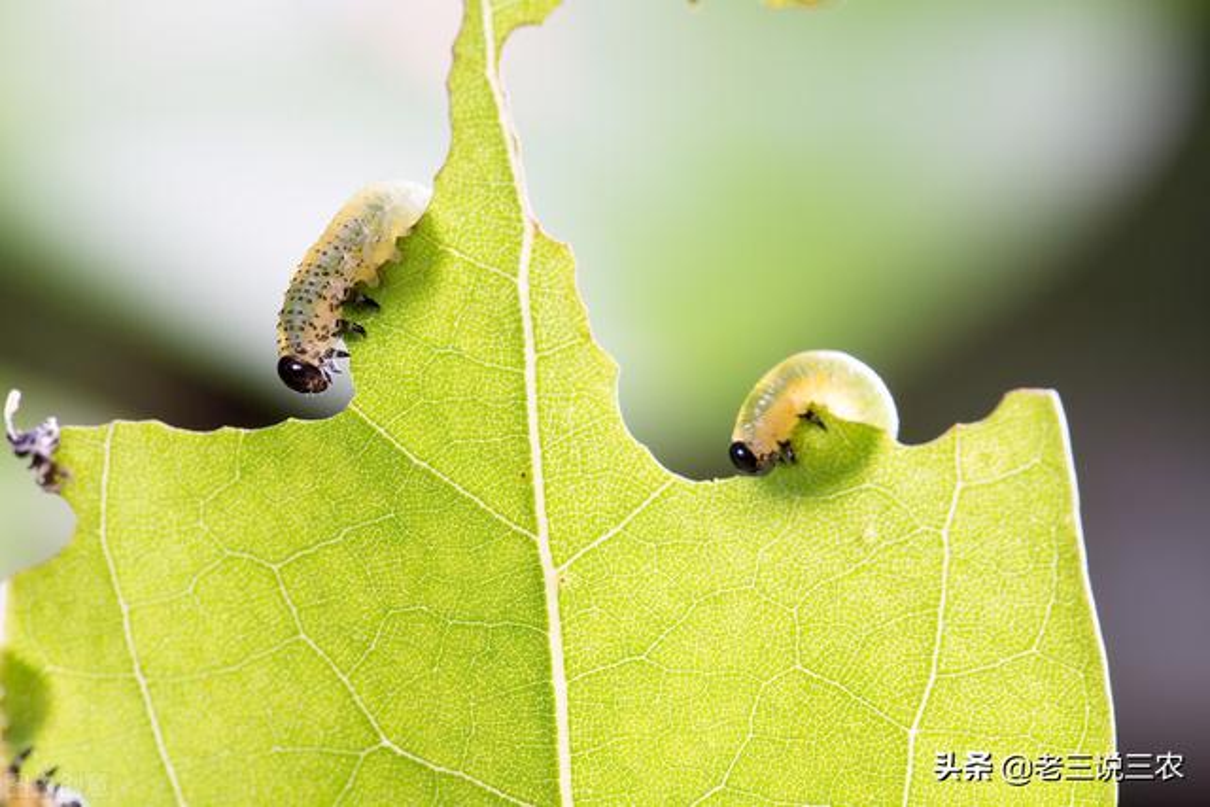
The curved caterpillar at (341, 278) lies at roughly 11 cm from the camera.
